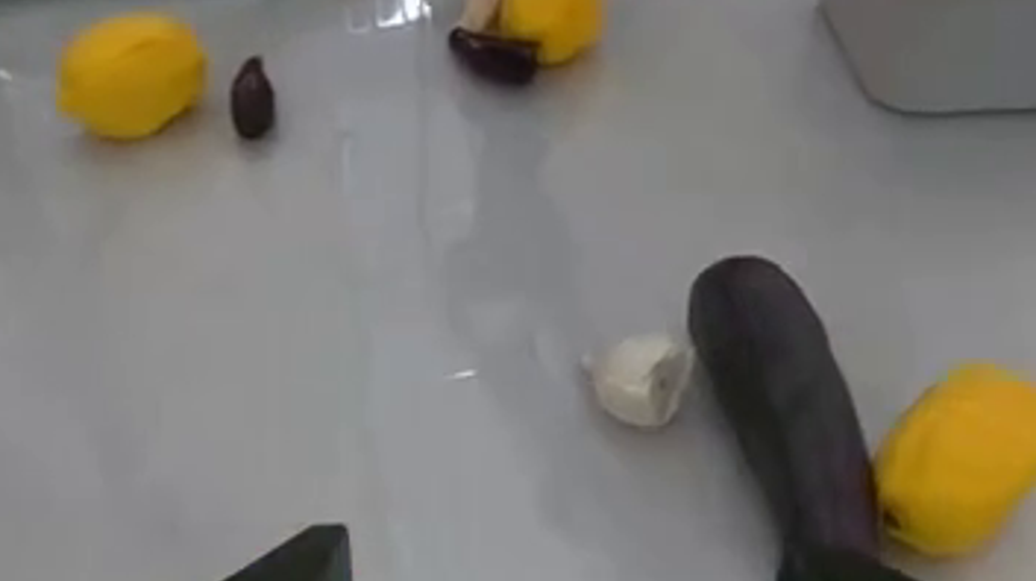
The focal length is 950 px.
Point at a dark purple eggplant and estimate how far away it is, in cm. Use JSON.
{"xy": [761, 344], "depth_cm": 30.8}
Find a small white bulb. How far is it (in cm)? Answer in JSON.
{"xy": [644, 368], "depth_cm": 31.5}
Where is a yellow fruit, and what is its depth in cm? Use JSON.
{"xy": [969, 447], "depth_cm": 27.5}
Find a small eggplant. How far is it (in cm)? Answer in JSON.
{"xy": [253, 95], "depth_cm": 43.5}
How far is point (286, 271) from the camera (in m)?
0.389
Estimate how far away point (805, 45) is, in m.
0.483
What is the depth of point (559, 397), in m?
0.344
